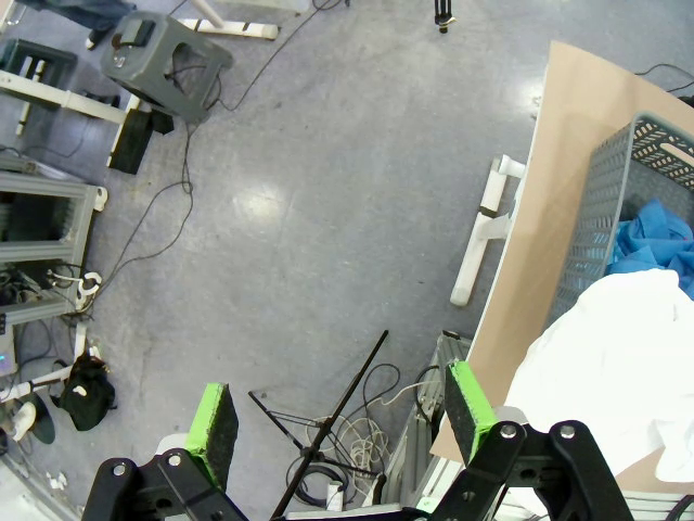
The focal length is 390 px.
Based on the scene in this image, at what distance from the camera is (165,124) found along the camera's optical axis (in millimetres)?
1467

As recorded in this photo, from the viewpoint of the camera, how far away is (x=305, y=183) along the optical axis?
4.573 ft

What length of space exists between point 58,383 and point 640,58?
3.252 metres

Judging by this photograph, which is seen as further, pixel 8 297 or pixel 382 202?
pixel 8 297

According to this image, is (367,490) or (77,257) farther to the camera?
(77,257)

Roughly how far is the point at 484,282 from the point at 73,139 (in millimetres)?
2044

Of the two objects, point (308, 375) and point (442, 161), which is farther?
point (308, 375)

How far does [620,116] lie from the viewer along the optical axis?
413 millimetres

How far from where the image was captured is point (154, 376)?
157.4cm

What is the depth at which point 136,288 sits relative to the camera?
61.71 inches

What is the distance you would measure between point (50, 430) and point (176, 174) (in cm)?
184.3

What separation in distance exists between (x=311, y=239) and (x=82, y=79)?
1.566 metres

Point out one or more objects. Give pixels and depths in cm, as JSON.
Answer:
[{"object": "table", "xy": [542, 206], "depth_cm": 44.2}, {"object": "grey basket", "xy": [606, 206], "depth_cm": 34.2}]

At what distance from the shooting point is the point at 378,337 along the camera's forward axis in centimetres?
137.2

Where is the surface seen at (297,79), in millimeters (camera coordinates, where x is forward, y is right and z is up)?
(1379, -180, 693)

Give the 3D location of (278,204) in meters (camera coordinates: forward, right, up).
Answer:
(1.417, -0.245, 0.211)

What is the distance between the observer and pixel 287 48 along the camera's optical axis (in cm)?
138.0

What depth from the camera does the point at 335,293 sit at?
4.570ft
